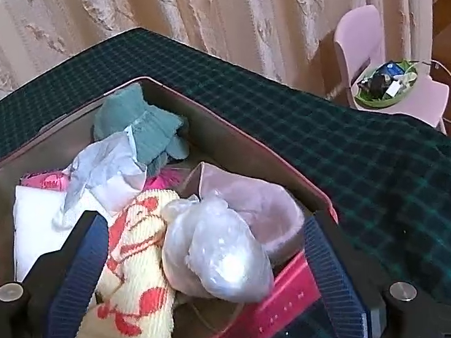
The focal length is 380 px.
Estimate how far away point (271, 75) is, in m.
0.97
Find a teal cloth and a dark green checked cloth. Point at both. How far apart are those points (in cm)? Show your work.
Teal cloth: at (153, 125), depth ≈ 30.0 cm
Dark green checked cloth: at (415, 199), depth ≈ 20.7 cm
Difference across the image ≈ 17.9 cm
Depth difference = 30.0 − 20.7 = 9.3 cm
Straight-line distance = √(difference across the image² + depth difference²) = √(17.9² + 9.3²) = 20.2 cm
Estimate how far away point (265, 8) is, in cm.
87.8
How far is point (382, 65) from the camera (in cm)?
109.9
